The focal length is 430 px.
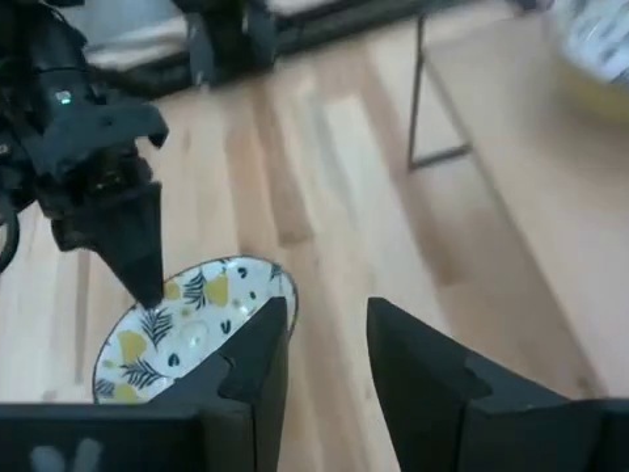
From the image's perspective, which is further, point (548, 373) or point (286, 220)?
point (286, 220)

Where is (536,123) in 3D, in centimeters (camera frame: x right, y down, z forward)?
(14.6, -7.4, 28.9)

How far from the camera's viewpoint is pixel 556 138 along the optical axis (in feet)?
0.923

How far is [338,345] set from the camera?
388 millimetres

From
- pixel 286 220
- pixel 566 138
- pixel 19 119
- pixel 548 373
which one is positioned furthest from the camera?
pixel 286 220

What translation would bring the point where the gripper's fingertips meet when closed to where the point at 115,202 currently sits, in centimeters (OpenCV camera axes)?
(-11.9, -3.8, 13.0)

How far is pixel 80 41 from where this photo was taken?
26.9cm

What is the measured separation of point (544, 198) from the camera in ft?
0.860

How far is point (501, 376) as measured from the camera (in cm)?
6.7

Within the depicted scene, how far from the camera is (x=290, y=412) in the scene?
0.365 meters

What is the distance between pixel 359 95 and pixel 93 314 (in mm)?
404

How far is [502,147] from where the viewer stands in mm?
285

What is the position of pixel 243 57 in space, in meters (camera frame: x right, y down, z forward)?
(-0.098, -0.243, 0.572)

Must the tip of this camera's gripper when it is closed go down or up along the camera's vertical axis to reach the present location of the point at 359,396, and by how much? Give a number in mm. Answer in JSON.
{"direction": "down", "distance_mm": 117}

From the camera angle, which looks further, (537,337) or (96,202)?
(537,337)

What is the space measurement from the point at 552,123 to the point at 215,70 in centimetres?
43.9

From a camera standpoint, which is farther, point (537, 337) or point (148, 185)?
point (537, 337)

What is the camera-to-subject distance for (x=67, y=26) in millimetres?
259

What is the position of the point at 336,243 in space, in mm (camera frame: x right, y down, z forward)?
(21, 7, 439)

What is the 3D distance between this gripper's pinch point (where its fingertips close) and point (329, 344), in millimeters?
291

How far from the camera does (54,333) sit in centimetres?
43.9

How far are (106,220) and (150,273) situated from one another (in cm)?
4.1

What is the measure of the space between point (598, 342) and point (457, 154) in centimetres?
28.8

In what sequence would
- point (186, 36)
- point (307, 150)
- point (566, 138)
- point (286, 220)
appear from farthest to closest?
1. point (186, 36)
2. point (307, 150)
3. point (286, 220)
4. point (566, 138)

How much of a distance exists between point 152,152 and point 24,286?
0.225 metres

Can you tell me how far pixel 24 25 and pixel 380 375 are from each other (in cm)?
27.8

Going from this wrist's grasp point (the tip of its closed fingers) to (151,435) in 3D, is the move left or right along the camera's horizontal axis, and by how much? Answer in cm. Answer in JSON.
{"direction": "left", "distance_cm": 1.7}
